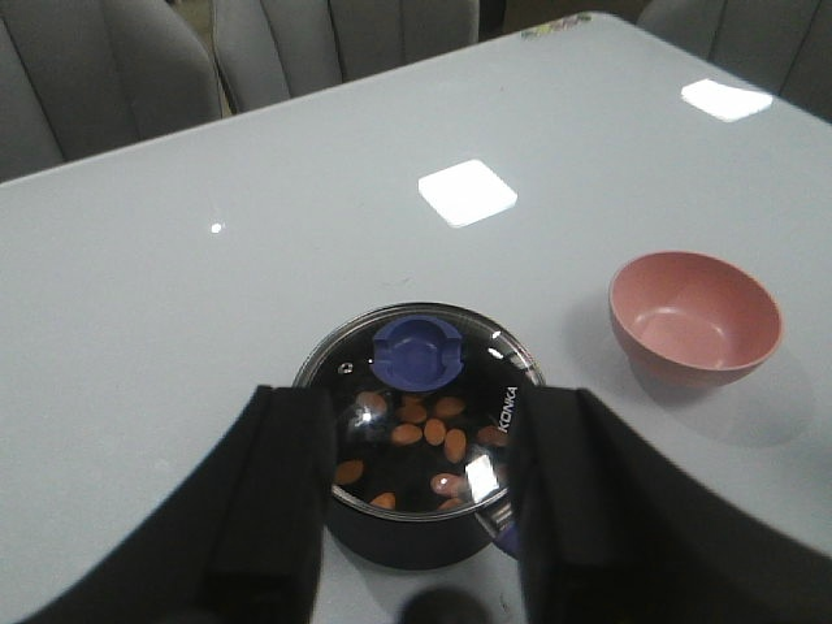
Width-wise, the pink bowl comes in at 133 mm.
